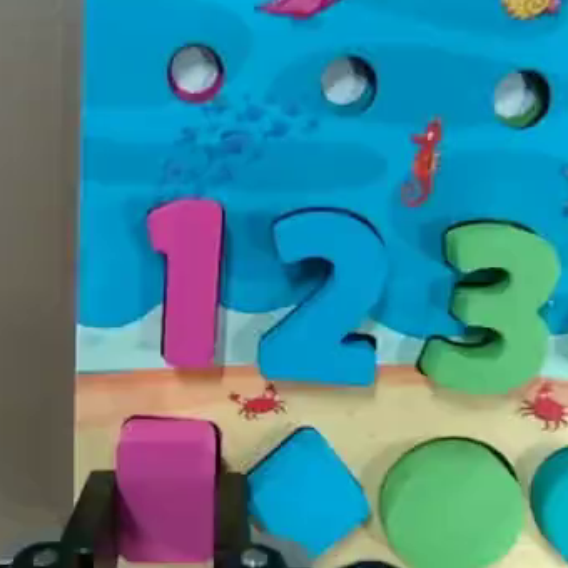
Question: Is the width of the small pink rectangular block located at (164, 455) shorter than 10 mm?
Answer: Nope.

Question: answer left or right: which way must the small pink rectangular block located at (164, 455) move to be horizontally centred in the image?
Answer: right

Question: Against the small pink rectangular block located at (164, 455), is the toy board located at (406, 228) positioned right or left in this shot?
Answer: right

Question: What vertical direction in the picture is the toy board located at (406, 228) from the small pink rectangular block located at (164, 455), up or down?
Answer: up

